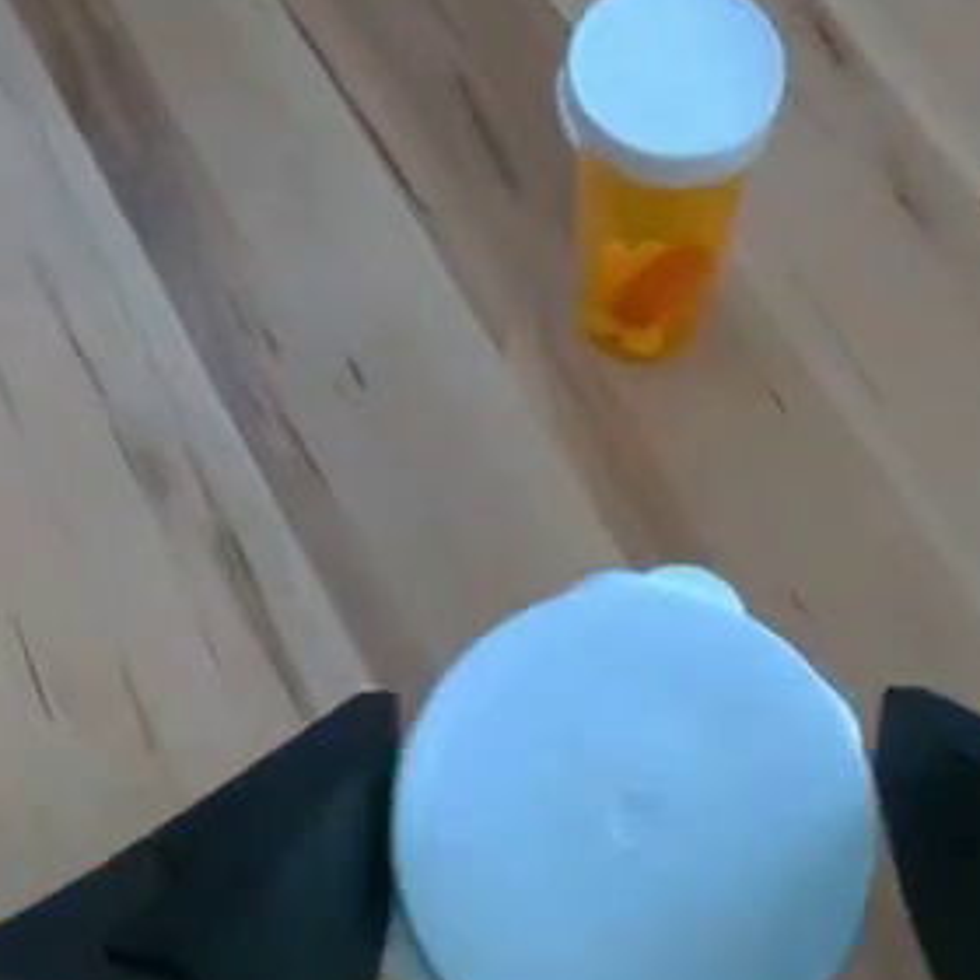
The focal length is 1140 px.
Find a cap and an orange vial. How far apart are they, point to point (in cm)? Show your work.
Cap: pixel (628, 827), depth ≈ 9.1 cm
Orange vial: pixel (659, 169), depth ≈ 13.8 cm
Gap across the image ≈ 6.9 cm
Depth gap = 13.8 − 9.1 = 4.7 cm
Distance = √(gap across the image² + depth gap²) = √(6.9² + 4.7²) = 8.3 cm
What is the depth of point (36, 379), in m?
0.189
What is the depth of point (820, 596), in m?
0.180
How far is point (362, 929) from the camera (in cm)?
8.9
